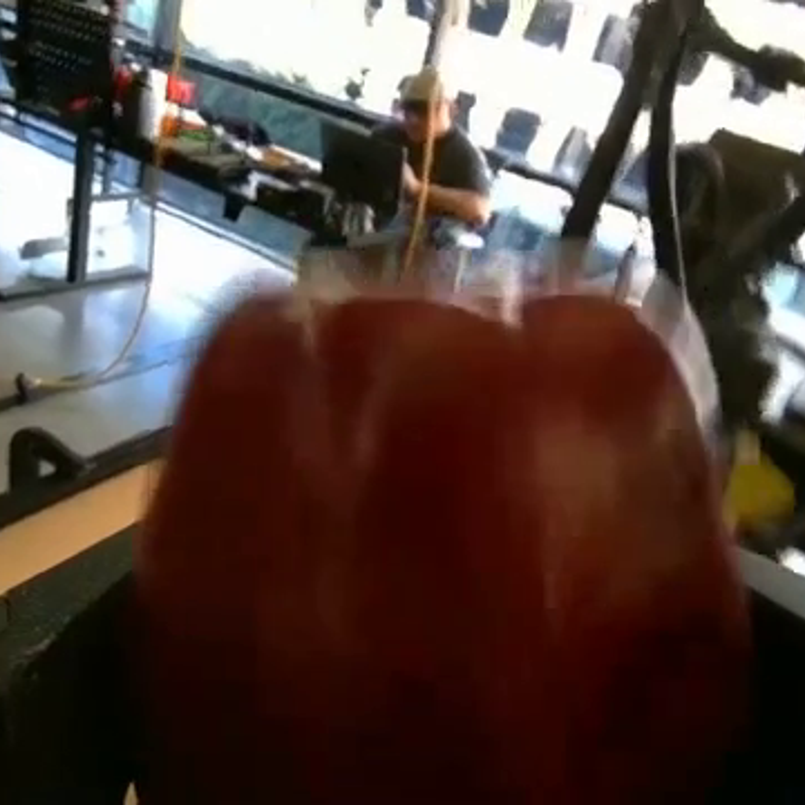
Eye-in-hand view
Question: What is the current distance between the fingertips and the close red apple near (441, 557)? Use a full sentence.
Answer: Measured at the fingertips, my distance to the close red apple near (441, 557) is 3.9 centimeters.

